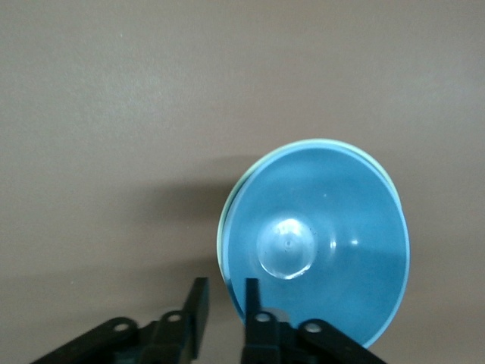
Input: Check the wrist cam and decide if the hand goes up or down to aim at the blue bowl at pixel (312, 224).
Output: Up.
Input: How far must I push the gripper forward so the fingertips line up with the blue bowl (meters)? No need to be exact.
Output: Roughly 0.06 meters.
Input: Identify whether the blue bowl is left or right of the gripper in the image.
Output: Right.
